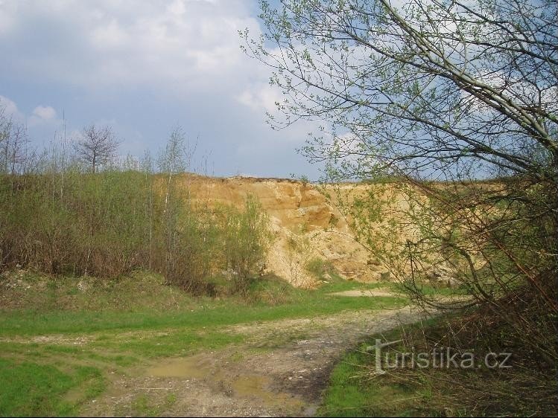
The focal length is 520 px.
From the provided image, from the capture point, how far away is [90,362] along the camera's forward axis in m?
9.61

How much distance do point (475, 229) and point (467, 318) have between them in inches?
49.8

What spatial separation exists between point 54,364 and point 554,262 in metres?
8.25

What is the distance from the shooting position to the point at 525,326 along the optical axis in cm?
620

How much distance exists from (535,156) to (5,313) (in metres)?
14.9

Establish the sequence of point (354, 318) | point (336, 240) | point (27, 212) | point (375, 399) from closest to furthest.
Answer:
1. point (375, 399)
2. point (354, 318)
3. point (27, 212)
4. point (336, 240)

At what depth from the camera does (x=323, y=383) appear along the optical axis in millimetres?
7788

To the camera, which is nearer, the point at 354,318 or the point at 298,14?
the point at 298,14

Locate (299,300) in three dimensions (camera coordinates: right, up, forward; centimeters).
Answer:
(84, -370, 2089)

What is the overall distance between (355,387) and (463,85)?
14.4ft

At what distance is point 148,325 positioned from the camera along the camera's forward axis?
14.5 meters

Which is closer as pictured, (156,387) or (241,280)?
(156,387)

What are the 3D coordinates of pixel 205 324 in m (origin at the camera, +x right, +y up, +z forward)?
(-2.07, -3.25, 14.58)

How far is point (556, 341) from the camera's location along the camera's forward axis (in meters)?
5.84

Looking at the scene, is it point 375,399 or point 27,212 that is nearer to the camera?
point 375,399

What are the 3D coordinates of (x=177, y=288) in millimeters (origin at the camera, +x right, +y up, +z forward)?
(-3998, -3161, 20518)

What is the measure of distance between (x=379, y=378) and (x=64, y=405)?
14.0ft

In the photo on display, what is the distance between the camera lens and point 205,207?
76.9ft

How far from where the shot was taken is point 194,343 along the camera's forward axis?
11.4m

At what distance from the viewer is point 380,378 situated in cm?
747

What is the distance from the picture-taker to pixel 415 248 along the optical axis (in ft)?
24.0

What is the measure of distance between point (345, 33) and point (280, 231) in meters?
22.4

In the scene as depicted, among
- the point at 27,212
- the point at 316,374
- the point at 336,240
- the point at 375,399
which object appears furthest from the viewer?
the point at 336,240
